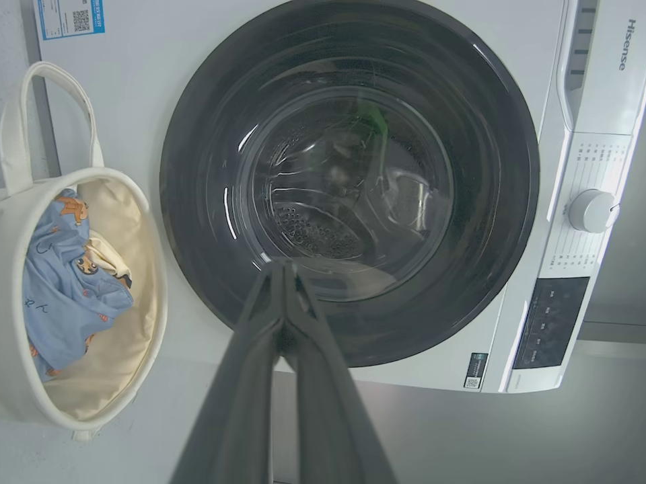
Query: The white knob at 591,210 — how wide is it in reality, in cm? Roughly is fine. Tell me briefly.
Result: The real-world width of the white knob at 591,210 is close to 5 centimetres.
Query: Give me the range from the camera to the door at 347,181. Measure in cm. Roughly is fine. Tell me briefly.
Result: The distance from the camera to the door at 347,181 is 48 centimetres.
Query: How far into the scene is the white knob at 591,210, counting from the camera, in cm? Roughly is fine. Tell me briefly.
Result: The depth of the white knob at 591,210 is 39 centimetres.
